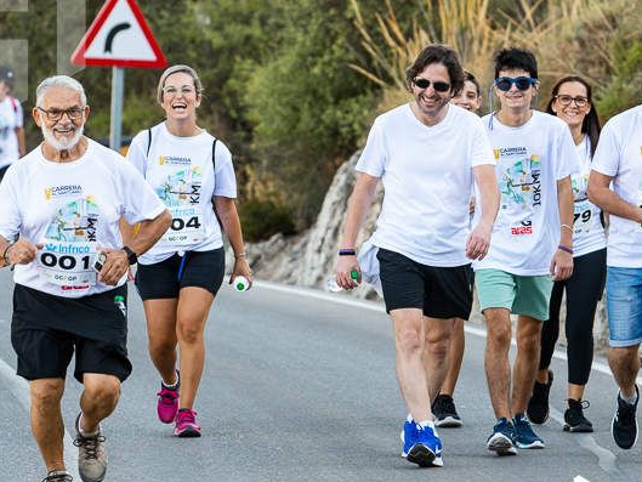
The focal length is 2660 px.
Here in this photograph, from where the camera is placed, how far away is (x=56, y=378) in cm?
1103

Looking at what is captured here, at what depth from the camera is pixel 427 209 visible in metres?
12.6

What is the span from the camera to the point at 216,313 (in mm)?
21616

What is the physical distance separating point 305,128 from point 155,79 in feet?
34.5

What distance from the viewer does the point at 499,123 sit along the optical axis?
13.4 metres

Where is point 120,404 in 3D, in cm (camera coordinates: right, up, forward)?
(-113, -92, 1506)

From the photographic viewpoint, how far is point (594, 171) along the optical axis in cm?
1301

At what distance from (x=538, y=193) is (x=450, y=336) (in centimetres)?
92

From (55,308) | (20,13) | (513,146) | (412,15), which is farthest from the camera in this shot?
(20,13)

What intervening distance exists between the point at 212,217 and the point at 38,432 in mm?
3094

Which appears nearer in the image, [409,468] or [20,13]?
[409,468]

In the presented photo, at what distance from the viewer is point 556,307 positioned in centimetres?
1469

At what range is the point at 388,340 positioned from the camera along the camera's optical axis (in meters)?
19.5

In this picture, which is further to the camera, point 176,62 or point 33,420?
point 176,62

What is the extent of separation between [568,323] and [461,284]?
1458 mm

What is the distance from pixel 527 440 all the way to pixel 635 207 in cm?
131

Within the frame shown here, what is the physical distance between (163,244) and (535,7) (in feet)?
52.2

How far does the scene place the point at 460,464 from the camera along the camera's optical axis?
12.5 m

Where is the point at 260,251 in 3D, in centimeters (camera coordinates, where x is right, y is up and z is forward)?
(-65, -12, 2872)

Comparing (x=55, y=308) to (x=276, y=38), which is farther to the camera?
(x=276, y=38)

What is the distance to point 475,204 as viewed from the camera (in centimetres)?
1384

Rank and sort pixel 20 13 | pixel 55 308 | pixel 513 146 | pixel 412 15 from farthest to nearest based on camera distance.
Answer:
1. pixel 20 13
2. pixel 412 15
3. pixel 513 146
4. pixel 55 308

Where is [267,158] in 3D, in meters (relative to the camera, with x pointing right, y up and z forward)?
(-0.61, 0.94, 30.38)
